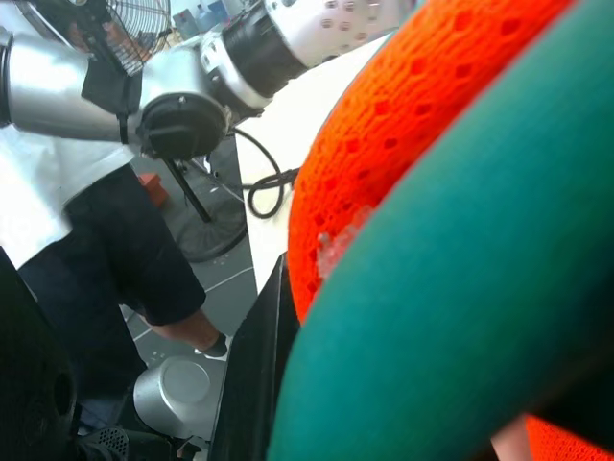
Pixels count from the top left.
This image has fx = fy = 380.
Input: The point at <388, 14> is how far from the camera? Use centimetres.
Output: 23.0
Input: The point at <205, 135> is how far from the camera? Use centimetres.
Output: 27.8
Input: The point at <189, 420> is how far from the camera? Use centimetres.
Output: 40.2
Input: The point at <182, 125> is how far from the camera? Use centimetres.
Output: 26.6
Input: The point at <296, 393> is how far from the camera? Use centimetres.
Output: 6.3
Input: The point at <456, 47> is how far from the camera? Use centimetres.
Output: 6.1
